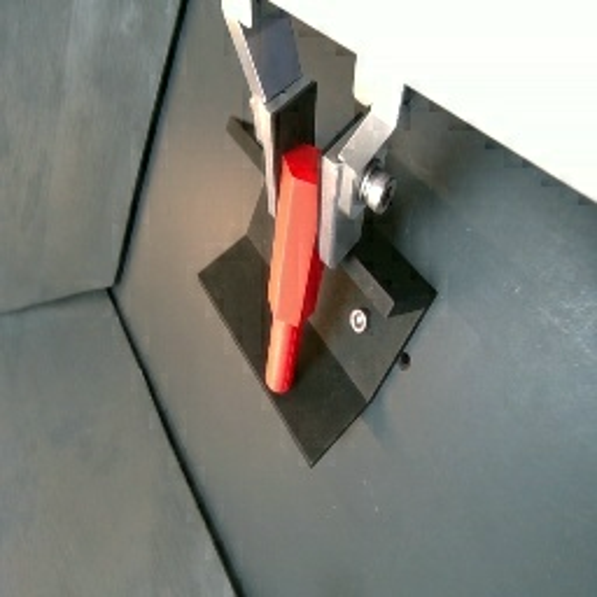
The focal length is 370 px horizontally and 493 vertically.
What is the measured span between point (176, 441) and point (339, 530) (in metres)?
0.182

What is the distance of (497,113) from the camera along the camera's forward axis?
6.0cm

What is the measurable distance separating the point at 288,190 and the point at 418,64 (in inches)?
2.91

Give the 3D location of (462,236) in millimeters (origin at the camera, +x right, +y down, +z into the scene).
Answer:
(80, -21, 169)

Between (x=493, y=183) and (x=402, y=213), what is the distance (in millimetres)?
43

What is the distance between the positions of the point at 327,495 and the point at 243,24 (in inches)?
7.81

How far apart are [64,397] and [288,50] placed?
0.360m

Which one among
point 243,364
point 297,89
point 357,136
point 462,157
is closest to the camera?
point 357,136

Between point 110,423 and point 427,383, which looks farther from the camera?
point 110,423

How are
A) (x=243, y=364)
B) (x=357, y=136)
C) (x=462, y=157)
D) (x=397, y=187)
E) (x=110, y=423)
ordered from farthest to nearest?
(x=110, y=423), (x=243, y=364), (x=397, y=187), (x=462, y=157), (x=357, y=136)

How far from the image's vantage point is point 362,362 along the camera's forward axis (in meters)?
0.198

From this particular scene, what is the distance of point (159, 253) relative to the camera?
34.3cm

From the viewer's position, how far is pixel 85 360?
379 mm

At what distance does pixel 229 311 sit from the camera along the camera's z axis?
227 mm

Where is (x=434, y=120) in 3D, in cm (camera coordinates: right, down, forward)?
(6.9, -6.4, 17.4)

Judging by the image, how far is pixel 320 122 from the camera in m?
0.217

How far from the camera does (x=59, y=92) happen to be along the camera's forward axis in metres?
0.321

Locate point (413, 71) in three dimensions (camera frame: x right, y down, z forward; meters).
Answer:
(0.023, -0.033, 0.069)

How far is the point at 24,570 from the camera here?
305mm

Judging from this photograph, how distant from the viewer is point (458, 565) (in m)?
0.177

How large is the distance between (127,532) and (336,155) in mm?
309

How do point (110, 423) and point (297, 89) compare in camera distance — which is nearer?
point (297, 89)

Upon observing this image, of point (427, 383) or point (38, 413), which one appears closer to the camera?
point (427, 383)
